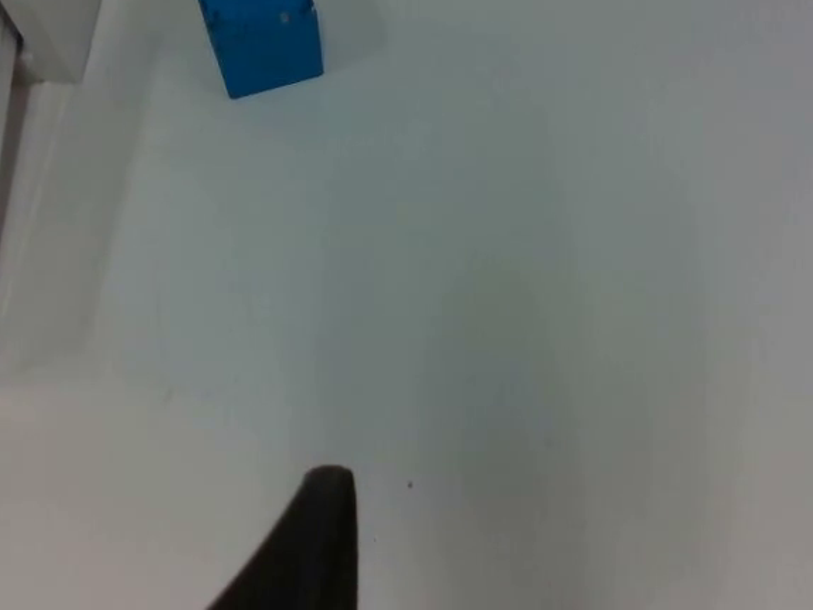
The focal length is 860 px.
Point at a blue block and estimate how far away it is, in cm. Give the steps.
Pixel: (257, 2)
Edge pixels: (208, 29), (311, 0)
Size in the image = √((311 − 208)² + (29 − 0)²) = 107 px
Physical size ≈ 4.8 cm
Depth = focal length × physical size ÷ size in the image = 860 × 4.8 ÷ 107 = 38.6 cm
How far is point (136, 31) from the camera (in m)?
0.443
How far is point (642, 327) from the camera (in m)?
0.381
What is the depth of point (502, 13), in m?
0.449
